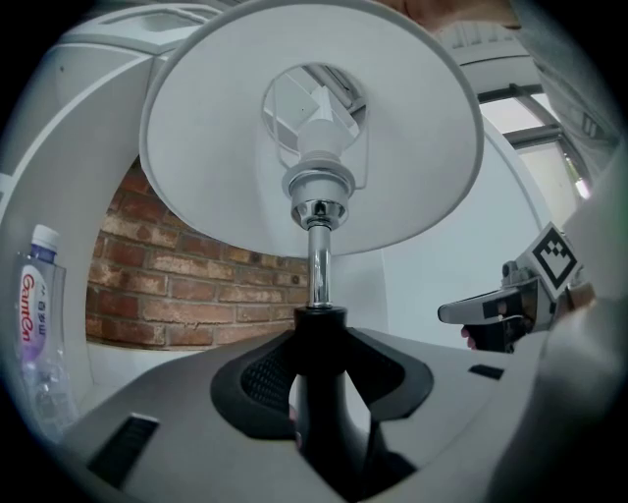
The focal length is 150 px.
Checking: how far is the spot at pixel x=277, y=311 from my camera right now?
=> Approximately 48 cm.
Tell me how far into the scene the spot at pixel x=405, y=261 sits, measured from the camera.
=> 47 cm, roughly.
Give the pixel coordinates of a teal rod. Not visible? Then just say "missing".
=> missing
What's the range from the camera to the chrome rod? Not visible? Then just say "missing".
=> The camera is 10 cm from the chrome rod.
